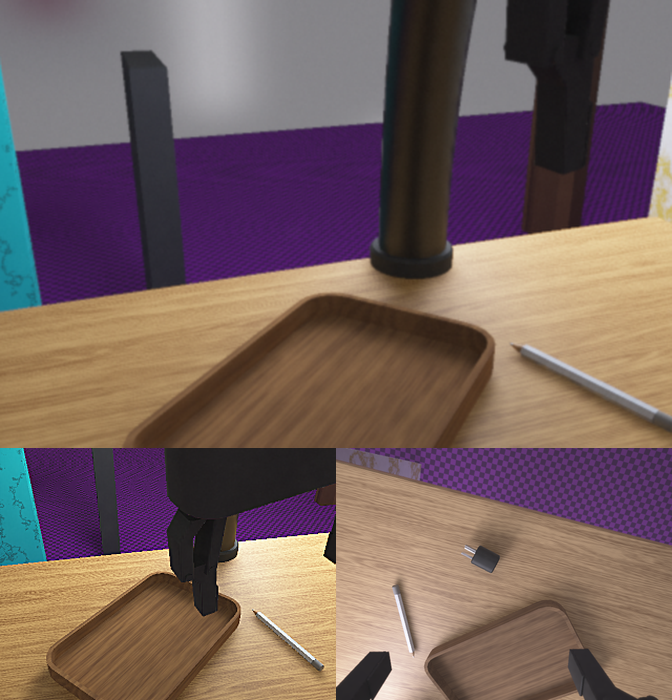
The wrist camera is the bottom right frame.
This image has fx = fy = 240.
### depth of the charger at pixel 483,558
0.341m

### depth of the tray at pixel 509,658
0.428m

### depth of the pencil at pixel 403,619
0.407m

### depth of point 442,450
1.088m

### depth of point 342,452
0.628m

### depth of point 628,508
1.121m

